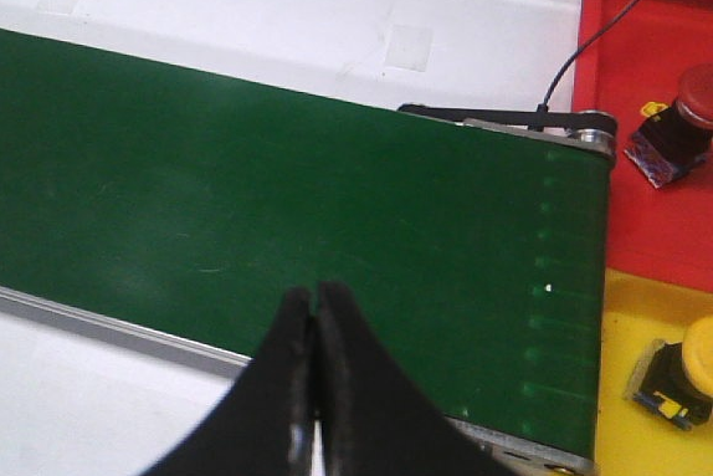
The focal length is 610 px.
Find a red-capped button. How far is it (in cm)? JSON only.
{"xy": [694, 95], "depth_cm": 32.9}
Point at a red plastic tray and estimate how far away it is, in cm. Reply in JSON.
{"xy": [658, 228], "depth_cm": 36.9}
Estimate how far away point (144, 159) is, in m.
0.328
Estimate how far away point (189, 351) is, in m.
0.283
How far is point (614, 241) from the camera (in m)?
0.366
